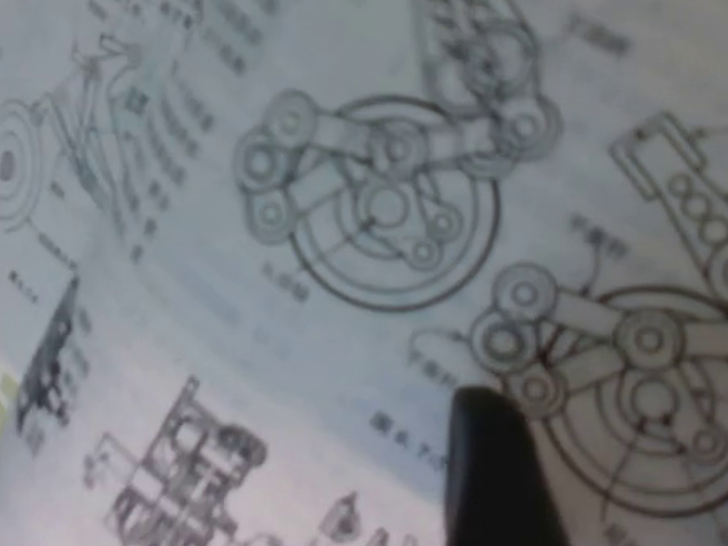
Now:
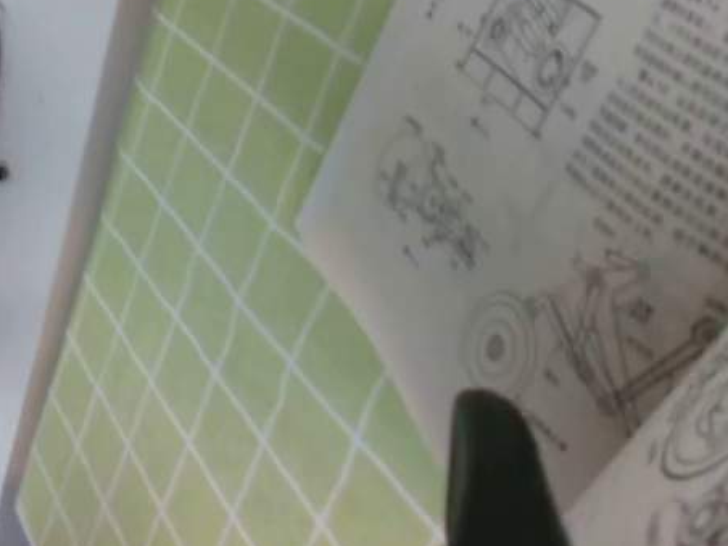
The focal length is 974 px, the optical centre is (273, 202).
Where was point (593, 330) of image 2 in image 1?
[93, 130]
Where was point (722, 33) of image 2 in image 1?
out of view
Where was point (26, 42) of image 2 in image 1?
out of view
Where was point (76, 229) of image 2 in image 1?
out of view
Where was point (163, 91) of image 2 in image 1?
out of view
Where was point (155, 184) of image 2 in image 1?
out of view
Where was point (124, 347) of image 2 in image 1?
out of view
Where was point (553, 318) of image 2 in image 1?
[56, 122]
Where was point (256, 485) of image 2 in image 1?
out of view
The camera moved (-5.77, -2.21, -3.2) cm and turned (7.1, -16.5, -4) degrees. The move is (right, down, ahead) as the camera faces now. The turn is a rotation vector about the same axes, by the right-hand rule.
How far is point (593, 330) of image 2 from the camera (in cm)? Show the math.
In image 1: (93, 130)
Lens distortion: small
Without the rotation = (93, 130) rotated by (-7.1, 16.5, 4) degrees = (377, 249)
Disparity in x = 377 - 593 = -216 px
Pixels from centre = 377 - 273 = 104 px
Depth = (focal length * move right - pixels from centre * move ahead) / disparity = (974 * (-5.77) - 104 * (-3.2)) / (-216) = (-5619.98 - (-332.8)) / (-216) = -5287.18 / (-216) = 24.5 cm
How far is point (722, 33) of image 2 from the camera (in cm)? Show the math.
In image 1: out of view, so can't triangulate
Estimated depth: about 23.5 cm
